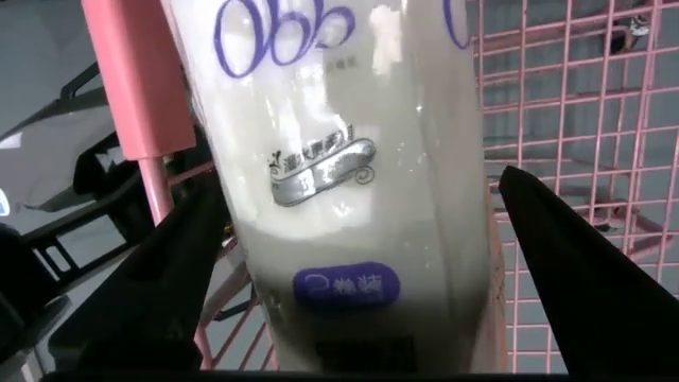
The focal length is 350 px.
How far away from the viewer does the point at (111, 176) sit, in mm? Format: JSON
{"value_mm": 728}
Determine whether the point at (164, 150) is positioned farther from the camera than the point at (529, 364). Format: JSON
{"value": false}
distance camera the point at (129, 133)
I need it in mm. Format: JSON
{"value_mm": 115}
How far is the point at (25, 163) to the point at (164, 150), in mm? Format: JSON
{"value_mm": 815}
